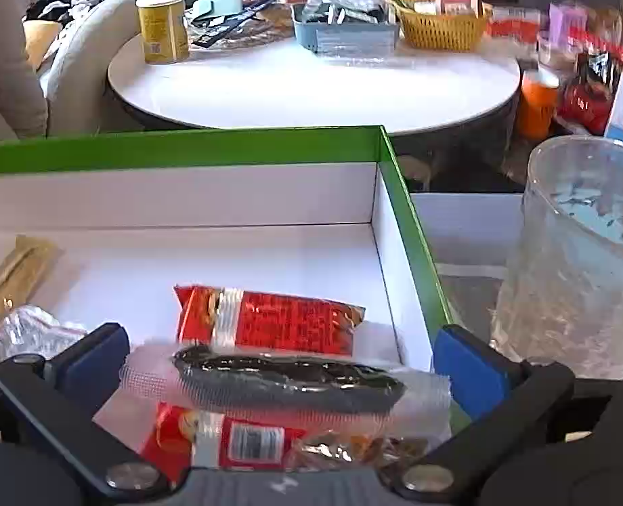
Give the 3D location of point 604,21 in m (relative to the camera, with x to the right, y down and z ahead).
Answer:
(1.454, -1.085, 1.970)

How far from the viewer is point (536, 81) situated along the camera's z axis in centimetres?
74.3

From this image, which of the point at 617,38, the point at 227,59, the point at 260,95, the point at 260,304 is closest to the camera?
the point at 260,304

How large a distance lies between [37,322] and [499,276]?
0.250 metres

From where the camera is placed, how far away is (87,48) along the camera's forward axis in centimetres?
71.6

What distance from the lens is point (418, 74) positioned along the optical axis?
2.464 feet

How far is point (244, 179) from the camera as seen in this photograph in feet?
0.943

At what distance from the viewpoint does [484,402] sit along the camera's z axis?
0.100 metres

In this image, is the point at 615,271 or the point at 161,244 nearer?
the point at 615,271

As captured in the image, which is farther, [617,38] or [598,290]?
[617,38]

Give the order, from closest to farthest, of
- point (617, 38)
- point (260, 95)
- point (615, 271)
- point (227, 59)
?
point (615, 271) → point (260, 95) → point (227, 59) → point (617, 38)

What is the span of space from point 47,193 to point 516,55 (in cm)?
87.3

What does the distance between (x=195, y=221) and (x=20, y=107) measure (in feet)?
1.419

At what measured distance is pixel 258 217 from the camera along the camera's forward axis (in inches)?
11.99

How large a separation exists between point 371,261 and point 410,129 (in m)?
0.375

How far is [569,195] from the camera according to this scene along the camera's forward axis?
0.194 meters

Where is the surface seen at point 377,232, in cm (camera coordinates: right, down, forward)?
(3.8, -1.2, 29.3)

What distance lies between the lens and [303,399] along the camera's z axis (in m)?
0.168

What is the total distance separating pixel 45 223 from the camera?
0.296 meters

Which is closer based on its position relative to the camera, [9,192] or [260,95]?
[9,192]

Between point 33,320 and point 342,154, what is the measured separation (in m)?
0.190

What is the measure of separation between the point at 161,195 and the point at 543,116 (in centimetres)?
69.2

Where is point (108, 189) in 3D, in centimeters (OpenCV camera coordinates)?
(-12.2, -3.7, 28.5)
